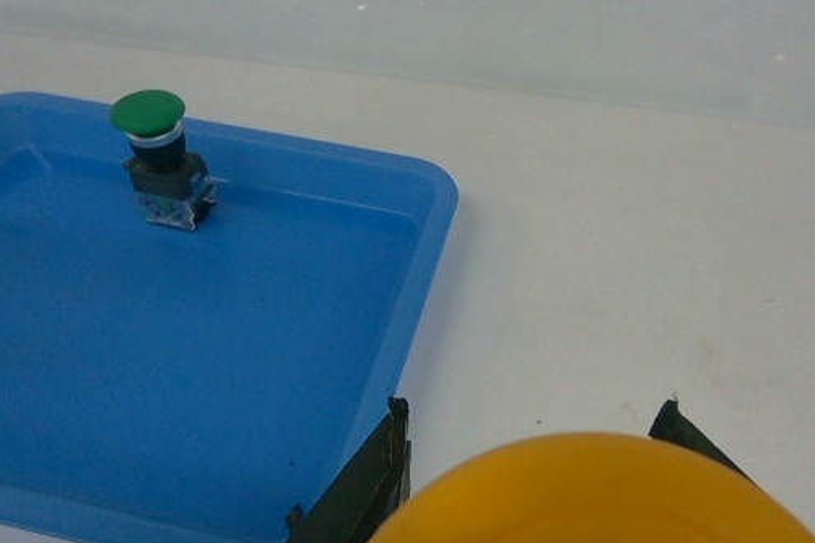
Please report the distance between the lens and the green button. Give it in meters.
Approximately 0.341 meters
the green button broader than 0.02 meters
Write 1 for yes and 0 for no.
1
